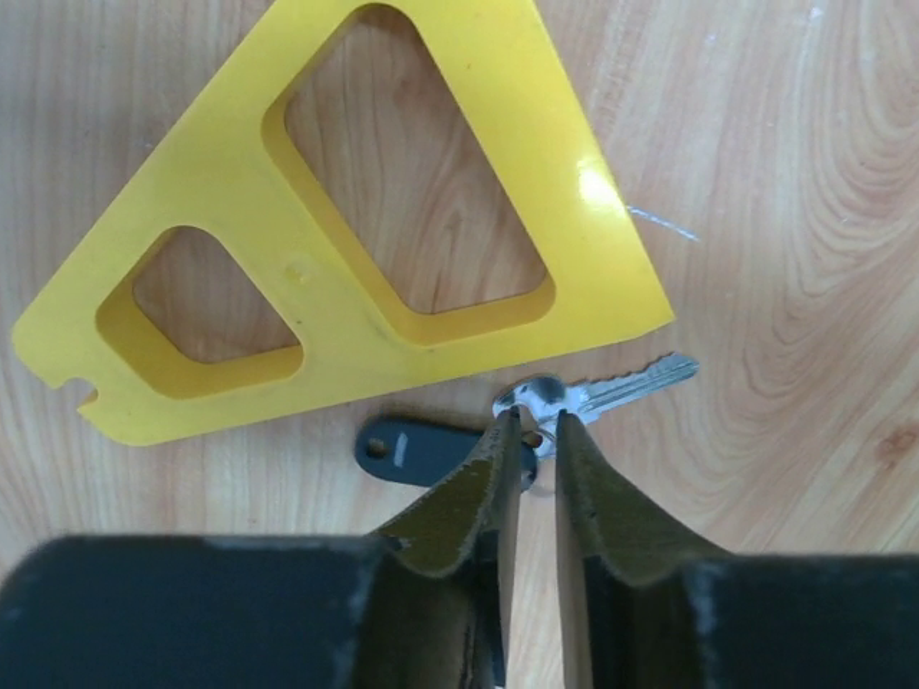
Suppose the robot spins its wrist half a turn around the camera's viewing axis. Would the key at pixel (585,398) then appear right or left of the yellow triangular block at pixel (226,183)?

Left.

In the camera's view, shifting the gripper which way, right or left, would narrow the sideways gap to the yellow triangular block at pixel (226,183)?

Left.

